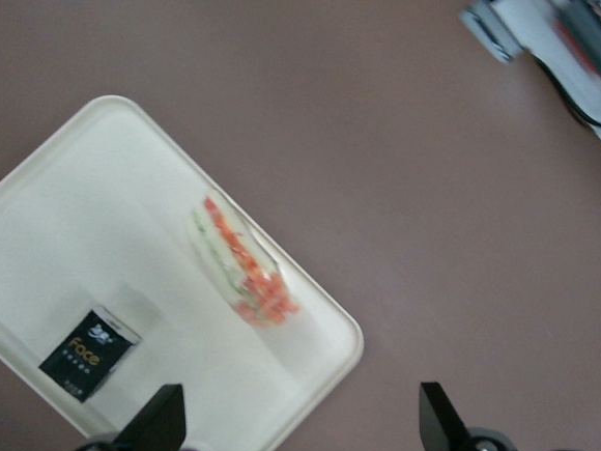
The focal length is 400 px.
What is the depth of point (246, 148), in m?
0.428
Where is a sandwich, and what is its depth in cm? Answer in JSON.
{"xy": [242, 265], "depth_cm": 37.0}
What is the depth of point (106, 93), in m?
0.414
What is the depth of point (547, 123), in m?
0.467
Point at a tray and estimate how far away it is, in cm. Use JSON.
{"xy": [57, 218], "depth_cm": 40.3}
